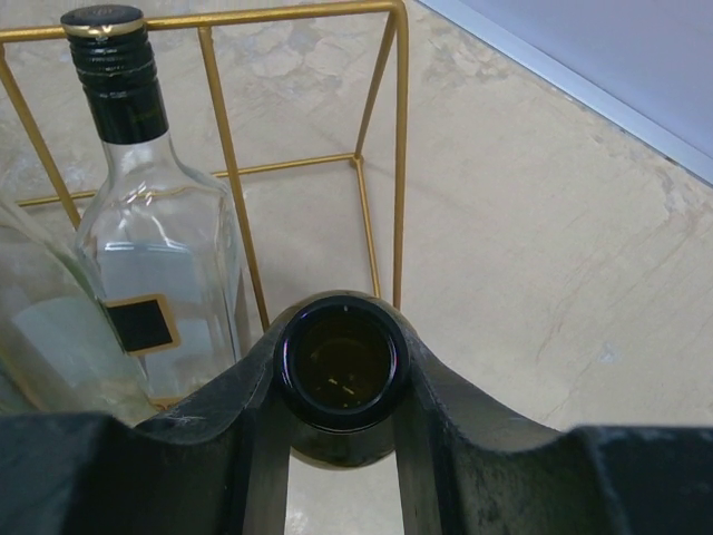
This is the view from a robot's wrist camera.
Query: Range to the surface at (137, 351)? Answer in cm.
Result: About 25.3 cm.
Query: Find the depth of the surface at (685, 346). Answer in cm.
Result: About 41.8 cm.
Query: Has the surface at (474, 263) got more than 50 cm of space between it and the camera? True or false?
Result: False.
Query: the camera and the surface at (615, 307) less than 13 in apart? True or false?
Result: False.
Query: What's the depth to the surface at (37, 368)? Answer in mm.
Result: About 265 mm.
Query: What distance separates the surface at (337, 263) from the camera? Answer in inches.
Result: About 15.8 in.
